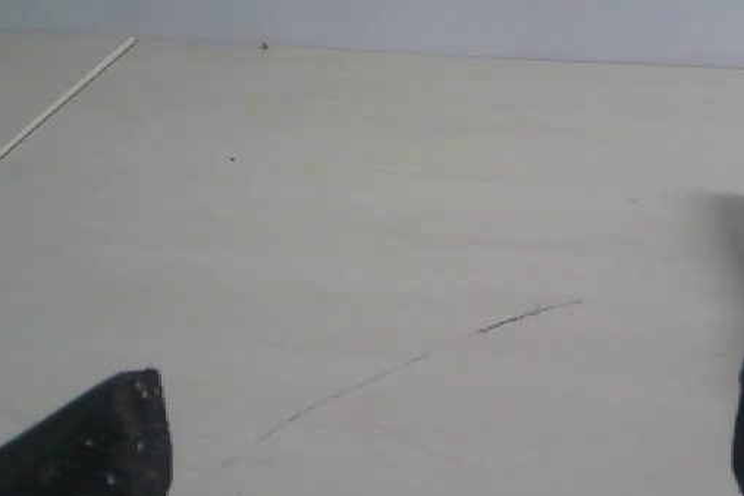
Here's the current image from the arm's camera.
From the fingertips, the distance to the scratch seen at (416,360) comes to 0.24 m.
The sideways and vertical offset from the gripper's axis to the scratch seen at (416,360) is 0.01 m to the left and 0.12 m down.
